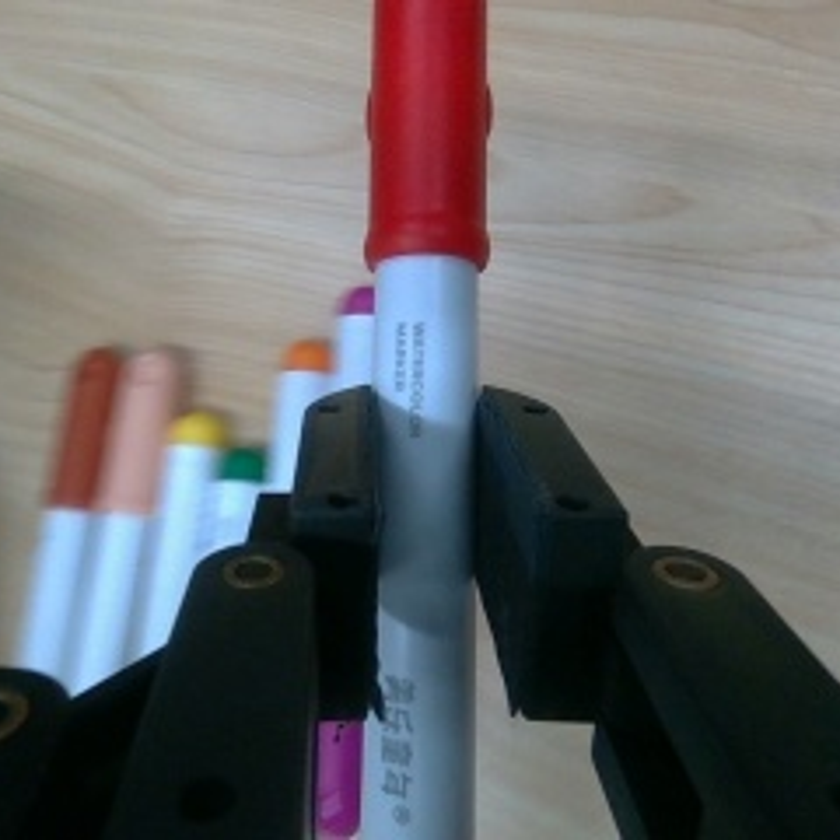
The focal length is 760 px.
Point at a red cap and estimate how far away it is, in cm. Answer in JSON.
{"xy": [428, 85], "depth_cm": 9.7}
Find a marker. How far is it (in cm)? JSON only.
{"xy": [96, 376], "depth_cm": 21.6}
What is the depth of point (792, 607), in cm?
17.3
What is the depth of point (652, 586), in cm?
7.0
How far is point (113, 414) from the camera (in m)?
0.21
